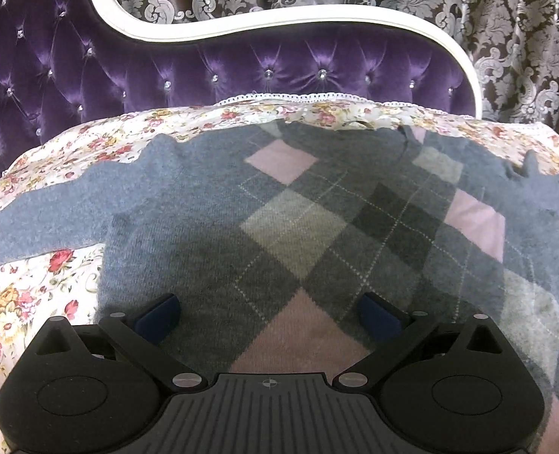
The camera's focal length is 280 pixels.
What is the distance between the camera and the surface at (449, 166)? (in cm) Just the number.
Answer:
24.3
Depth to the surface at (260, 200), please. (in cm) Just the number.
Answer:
19.8
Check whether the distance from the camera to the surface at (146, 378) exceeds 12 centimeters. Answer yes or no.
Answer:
no
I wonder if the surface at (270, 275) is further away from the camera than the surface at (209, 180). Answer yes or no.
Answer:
no
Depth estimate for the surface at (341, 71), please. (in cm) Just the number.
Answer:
42.7
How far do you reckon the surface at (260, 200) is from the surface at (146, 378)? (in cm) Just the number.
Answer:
15.4
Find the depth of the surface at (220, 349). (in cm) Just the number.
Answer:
11.4
